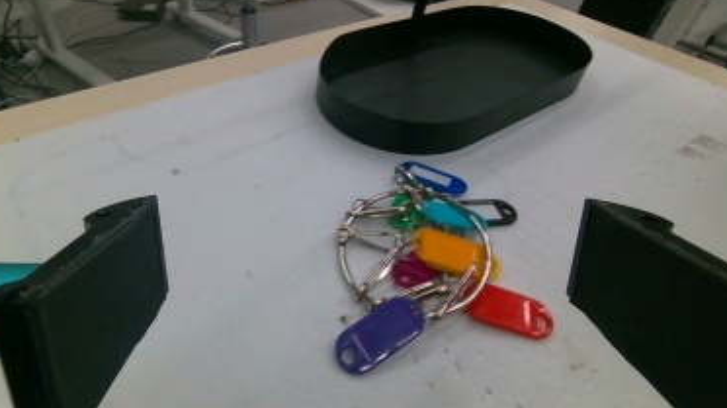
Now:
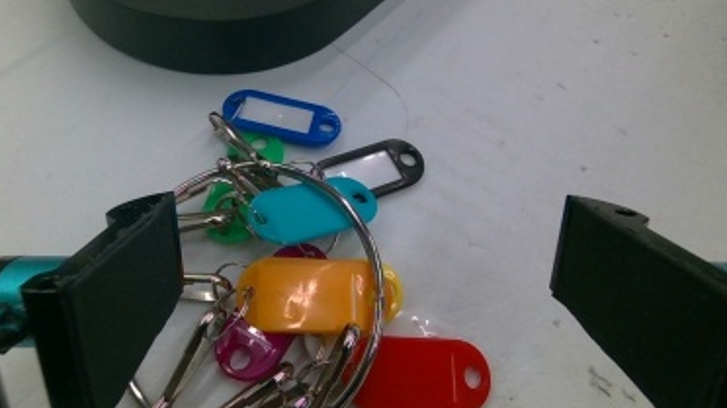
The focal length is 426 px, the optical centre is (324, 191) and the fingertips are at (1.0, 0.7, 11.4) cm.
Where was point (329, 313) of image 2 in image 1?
[460, 260]
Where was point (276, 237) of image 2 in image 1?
[433, 219]
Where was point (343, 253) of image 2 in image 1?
[469, 238]
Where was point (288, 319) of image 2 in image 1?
[437, 257]
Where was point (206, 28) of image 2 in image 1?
[394, 123]
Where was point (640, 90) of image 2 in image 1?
[673, 206]
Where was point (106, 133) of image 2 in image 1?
[335, 168]
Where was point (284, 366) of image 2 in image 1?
[433, 282]
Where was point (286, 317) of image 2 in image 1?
[436, 256]
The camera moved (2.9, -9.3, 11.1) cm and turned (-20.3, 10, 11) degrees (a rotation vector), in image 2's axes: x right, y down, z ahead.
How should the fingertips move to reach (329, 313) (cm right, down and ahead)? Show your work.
Match in image 1: (460, 260)
Lens distortion: small
Corrected for the turn = (460, 260) rotated by (20.3, -10, -11) degrees = (379, 89)
Shift in y = 89 - 313 = -224 px
Pixels from centre = 89 - 191 = -102 px
Depth = (focal length · move down - pixels from centre · move ahead) / shift = (426 · (-9.3) - (-102) · 11.1) / (-224) = (-3961.8 - (-1132.2)) / (-224) = -2829.6 / (-224) = 12.6 cm
Right of the camera = (x - centre x) · depth / focal length = (329 - 324) · 12.6 / 426 = 0.1 cm
Down from the camera = (y - centre y) · depth / focal length = (313 - 191) · 12.6 / 426 = 3.6 cm
From the fingertips = (right, down, depth) - fingertips = (0.1, 3.6, 12.6) - (1.0, 0.7, 11.4) = (-0.9, 2.9, 1.2) cm
Between the fingers? no
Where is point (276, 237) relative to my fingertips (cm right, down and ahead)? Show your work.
Match in image 1: (433, 219)
Lens distortion: small
Corrected for the turn = (433, 219) rotated by (20.3, -10, -11) degrees = (348, 52)
Shift in y = 52 - 237 = -185 px
Pixels from centre = 52 - 191 = -139 px
Depth = (focal length · move down - pixels from centre · move ahead) / shift = (426 · (-9.3) - (-139) · 11.1) / (-185) = (-3961.8 - (-1542.9)) / (-185) = -2418.9 / (-185) = 13.1 cm
Right of the camera = (x - centre x) · depth / focal length = (276 - 324) · 13.1 / 426 = -1.5 cm
Down from the camera = (y - centre y) · depth / focal length = (237 - 191) · 13.1 / 426 = 1.4 cm
From the fingertips = (right, down, depth) - fingertips = (-1.5, 1.4, 13.1) - (1.0, 0.7, 11.4) = (-2.5, 0.7, 1.7) cm
Between the fingers? maybe
